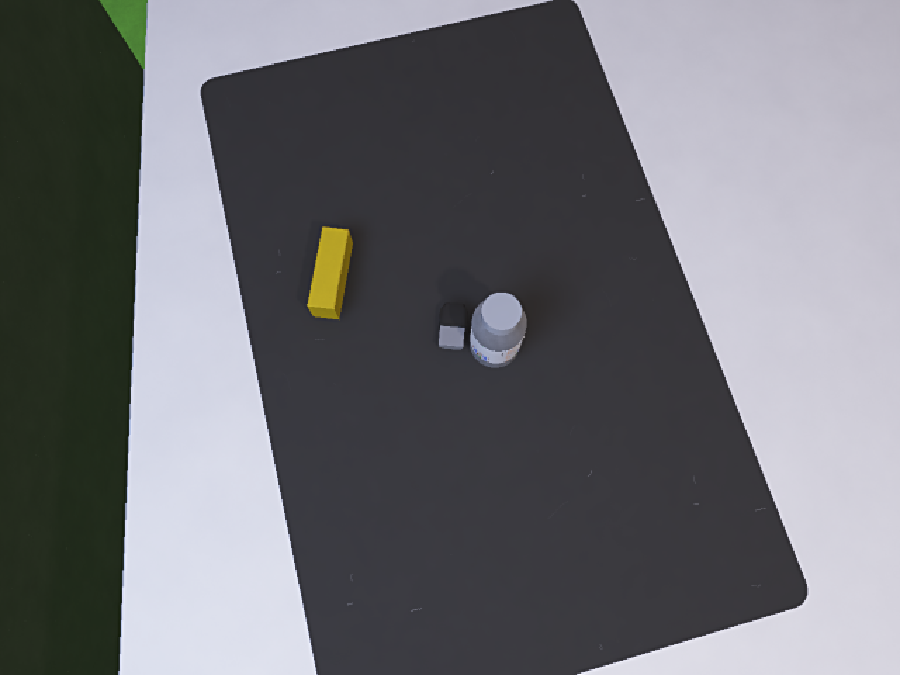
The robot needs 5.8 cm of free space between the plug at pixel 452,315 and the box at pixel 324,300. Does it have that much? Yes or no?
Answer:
yes
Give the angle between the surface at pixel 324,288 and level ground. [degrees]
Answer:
0 degrees
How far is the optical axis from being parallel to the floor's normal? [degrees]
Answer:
17 degrees
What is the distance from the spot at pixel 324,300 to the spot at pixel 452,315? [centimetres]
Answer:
10.9 cm
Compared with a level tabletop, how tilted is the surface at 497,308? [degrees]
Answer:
0 degrees
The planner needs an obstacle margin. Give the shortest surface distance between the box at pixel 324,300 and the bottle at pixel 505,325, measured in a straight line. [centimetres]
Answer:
11.6 cm
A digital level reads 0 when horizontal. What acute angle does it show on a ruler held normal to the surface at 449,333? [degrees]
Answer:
88 degrees
